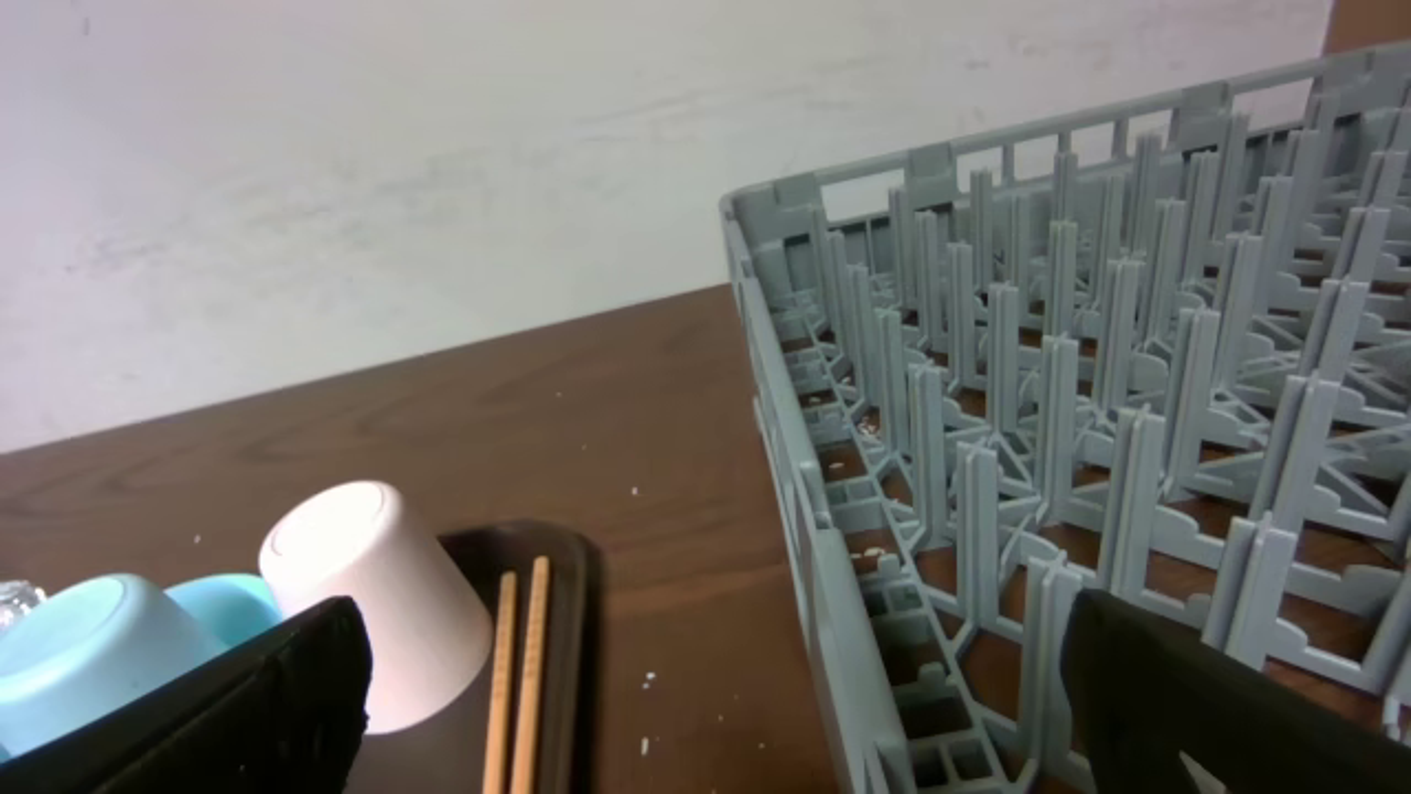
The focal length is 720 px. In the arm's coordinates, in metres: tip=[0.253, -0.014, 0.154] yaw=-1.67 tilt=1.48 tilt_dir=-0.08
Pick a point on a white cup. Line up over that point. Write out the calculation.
White cup: at (349, 548)
Going straight down, the gripper lands: below the picture
Gap right in the picture: about -0.152 m
Gap up in the picture: about 0.138 m
Picture right, in the arm's axes = (cos(yaw), sin(yaw)) = (cos(-1.67), sin(-1.67)) = (-0.099, -0.995)
Picture up, in the arm's axes = (-sin(yaw), cos(yaw)) = (0.995, -0.099)
Move = gap right * picture right + gap up * picture up = -0.152 * (-0.099, -0.995) + 0.138 * (0.995, -0.099) = (0.152, 0.138) m
Target = tip + move = (0.253, -0.014) + (0.152, 0.138) = (0.405, 0.124) m
Distance to move = sqrt(0.152^2 + 0.138^2) = 0.205 m
Lined up before moving (within 0.02 m)? 0.205 >= 0.02, so no
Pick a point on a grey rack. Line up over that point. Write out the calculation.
Grey rack: at (1275, 356)
Going straight down, the gripper lands: below the picture
Gap right in the picture: about 0.255 m
Gap up in the picture: about 0.244 m
Picture right, in the arm's axes = (cos(yaw), sin(yaw)) = (cos(-1.67), sin(-1.67)) = (-0.099, -0.995)
Picture up, in the arm's axes = (-sin(yaw), cos(yaw)) = (0.995, -0.099)
Move = gap right * picture right + gap up * picture up = 0.255 * (-0.099, -0.995) + 0.244 * (0.995, -0.099) = (0.218, -0.278) m
Target = tip + move = (0.253, -0.014) + (0.218, -0.278) = (0.471, -0.292) m
Distance to move = sqrt(0.218^2 + (-0.278)^2) = 0.353 m
Lined up before moving (within 0.02 m)? 0.353 >= 0.02, so no
